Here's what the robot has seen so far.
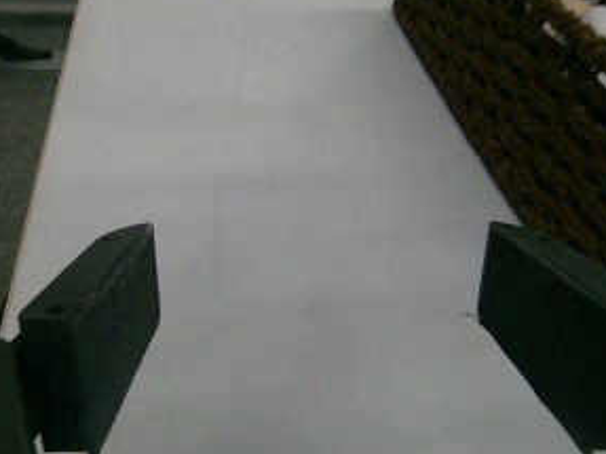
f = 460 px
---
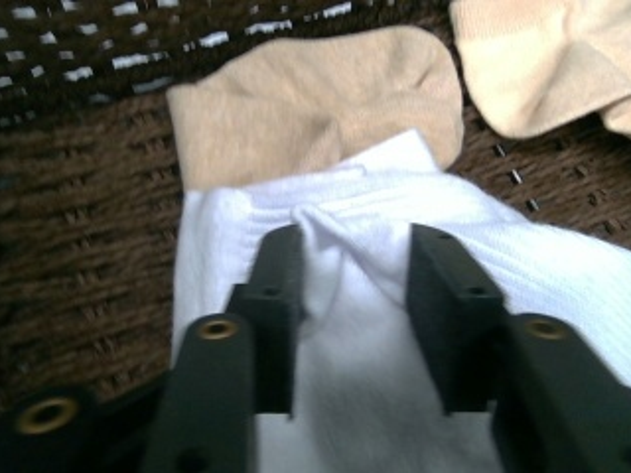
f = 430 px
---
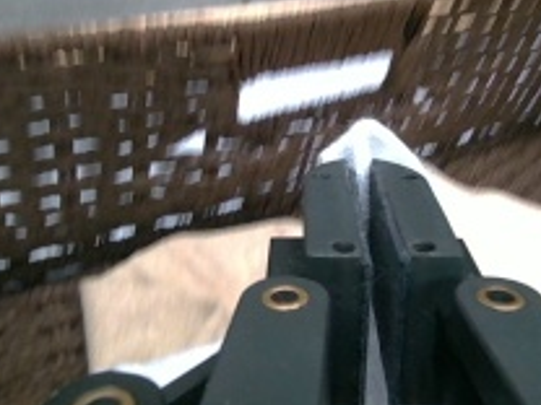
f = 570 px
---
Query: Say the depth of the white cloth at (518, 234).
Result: It's roughly 27.0 cm from the lens.
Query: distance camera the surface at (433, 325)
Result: Maybe 8.1 cm.
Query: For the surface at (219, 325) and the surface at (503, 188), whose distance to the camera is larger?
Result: The surface at (503, 188) is farther.
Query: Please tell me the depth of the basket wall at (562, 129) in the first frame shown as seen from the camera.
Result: The depth is 18.6 cm.
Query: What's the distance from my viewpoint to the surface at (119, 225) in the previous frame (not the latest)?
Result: Maybe 14.6 cm.
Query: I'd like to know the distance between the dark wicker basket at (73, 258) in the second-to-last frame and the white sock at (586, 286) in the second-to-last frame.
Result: About 14.8 cm apart.
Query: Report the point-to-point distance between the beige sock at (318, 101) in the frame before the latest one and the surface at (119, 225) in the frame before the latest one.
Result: Somewhere around 8.2 cm.
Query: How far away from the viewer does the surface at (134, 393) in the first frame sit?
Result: The camera is 14.3 cm from the surface at (134, 393) in the first frame.
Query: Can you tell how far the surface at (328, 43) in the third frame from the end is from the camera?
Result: About 27.9 cm from the camera.
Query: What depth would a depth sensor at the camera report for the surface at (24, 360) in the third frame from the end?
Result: It's roughly 6.3 cm from the lens.
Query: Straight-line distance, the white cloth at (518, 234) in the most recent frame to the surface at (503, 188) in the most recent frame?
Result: That's roughly 4.9 cm.
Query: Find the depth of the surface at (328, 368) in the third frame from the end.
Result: Around 15.8 cm.
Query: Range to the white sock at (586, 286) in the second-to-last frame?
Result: Approximately 9.5 cm.
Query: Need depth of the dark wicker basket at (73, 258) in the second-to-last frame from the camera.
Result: The dark wicker basket at (73, 258) in the second-to-last frame sits about 14.1 cm away.
